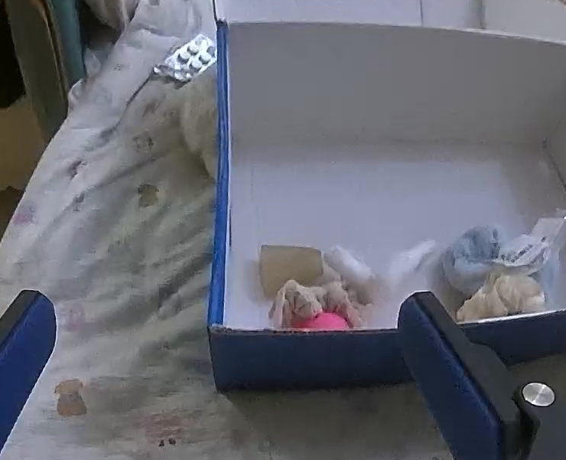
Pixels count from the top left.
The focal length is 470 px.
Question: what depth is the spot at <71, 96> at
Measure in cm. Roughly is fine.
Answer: Depth: 54 cm.

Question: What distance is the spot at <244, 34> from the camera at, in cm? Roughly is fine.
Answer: The depth is 32 cm.

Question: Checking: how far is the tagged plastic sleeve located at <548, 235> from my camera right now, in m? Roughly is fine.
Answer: I'd say 0.31 m.

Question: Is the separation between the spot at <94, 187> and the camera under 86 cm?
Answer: yes

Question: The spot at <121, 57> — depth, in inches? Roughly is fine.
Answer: I'd estimate 21 in.

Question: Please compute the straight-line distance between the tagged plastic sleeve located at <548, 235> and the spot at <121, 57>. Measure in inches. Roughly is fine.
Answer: I get 20 in.

